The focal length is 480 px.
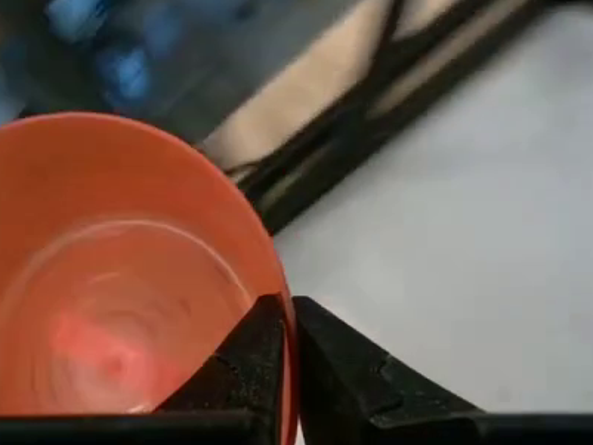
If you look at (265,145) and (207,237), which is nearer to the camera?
(207,237)

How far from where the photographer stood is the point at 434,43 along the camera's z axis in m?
0.465

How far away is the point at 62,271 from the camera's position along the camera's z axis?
0.481 ft

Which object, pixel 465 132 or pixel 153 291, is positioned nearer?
pixel 153 291

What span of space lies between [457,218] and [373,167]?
0.313 feet

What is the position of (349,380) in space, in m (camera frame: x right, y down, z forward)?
(0.007, 0.022, 0.068)

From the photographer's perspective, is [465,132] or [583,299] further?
[465,132]

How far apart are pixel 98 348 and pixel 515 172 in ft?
1.140

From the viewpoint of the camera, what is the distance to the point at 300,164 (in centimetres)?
46.9

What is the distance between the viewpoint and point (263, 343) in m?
0.079

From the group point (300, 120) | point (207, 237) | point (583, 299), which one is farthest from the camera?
point (300, 120)

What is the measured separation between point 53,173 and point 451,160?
1.157ft

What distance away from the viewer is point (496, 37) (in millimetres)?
449

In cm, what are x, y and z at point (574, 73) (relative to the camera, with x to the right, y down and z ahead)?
(21.9, -11.8, 40.8)

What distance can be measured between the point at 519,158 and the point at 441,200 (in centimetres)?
6.5

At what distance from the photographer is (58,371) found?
14.3 cm

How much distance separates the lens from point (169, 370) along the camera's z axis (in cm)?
14.0

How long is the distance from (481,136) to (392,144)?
0.249 ft

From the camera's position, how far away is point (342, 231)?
1.440 ft

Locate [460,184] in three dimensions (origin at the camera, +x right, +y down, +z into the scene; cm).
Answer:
(13.2, -3.1, 40.8)

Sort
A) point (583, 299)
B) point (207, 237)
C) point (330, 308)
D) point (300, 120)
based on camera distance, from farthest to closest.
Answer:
point (300, 120), point (330, 308), point (583, 299), point (207, 237)

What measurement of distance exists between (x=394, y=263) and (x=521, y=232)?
0.094m

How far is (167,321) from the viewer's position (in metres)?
0.143
